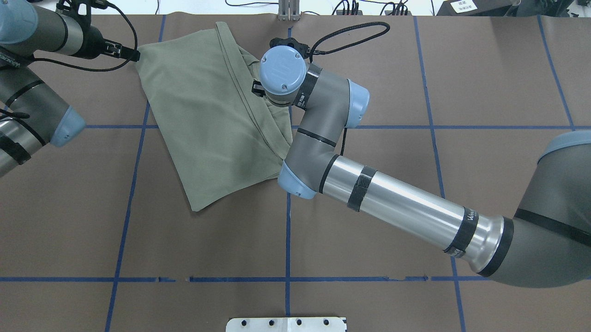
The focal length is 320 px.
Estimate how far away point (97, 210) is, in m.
0.808
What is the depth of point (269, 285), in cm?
75.4
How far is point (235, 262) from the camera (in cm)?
76.8
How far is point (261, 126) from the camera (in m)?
0.889
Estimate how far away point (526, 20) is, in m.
1.043
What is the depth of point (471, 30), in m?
1.027
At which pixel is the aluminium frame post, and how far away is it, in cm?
(288, 9), 99.0 cm
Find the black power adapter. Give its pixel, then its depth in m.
(448, 7), 1.115 m
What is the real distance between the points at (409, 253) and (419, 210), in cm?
33.6
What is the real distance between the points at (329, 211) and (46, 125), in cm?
61.6
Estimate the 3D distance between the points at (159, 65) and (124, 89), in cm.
12.4
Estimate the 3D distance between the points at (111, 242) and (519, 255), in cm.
83.5
